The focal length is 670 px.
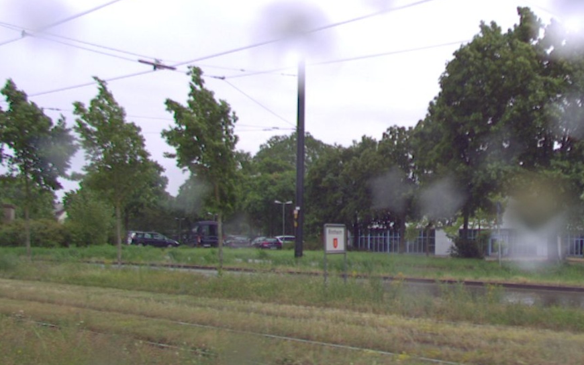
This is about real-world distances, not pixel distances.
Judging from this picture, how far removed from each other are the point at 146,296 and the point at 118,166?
28.5 ft

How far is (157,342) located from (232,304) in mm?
5275

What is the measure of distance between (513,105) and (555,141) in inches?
126

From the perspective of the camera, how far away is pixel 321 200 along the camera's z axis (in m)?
60.8

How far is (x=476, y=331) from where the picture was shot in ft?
32.0

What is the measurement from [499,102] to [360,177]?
18.9 meters

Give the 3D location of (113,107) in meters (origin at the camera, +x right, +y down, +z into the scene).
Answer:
(-5.76, -2.36, 24.11)

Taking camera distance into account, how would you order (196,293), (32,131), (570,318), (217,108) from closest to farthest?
(570,318) → (196,293) → (217,108) → (32,131)

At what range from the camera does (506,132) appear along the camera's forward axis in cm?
2928

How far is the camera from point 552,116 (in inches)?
1071

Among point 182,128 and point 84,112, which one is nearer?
point 182,128

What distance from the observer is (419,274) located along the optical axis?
23.4 metres

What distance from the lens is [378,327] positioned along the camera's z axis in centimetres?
1081

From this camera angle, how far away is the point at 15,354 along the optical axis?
778 centimetres

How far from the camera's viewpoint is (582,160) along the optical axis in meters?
28.5

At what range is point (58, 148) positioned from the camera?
92.7 ft

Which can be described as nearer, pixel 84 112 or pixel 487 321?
pixel 487 321

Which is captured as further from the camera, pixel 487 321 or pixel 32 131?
pixel 32 131

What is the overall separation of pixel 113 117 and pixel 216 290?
30.5 ft

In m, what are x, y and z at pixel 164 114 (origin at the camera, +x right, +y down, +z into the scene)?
(-3.56, -1.88, 20.69)

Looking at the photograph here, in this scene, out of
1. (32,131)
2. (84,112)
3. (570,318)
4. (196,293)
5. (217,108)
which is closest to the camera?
(570,318)

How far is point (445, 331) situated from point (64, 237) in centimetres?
4325

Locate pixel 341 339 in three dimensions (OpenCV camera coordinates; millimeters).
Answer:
(710, 2145, 9364)
